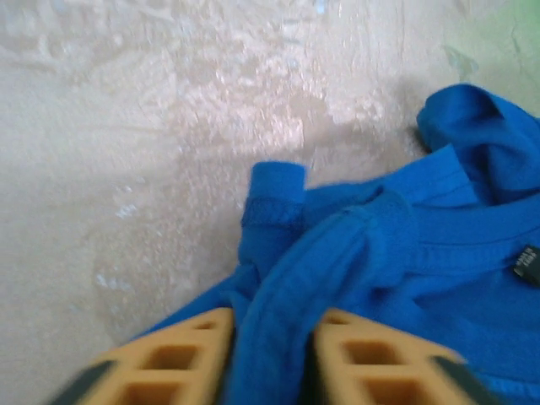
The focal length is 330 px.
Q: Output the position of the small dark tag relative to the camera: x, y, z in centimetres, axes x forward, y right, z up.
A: (13.3, 10.7, -2.7)
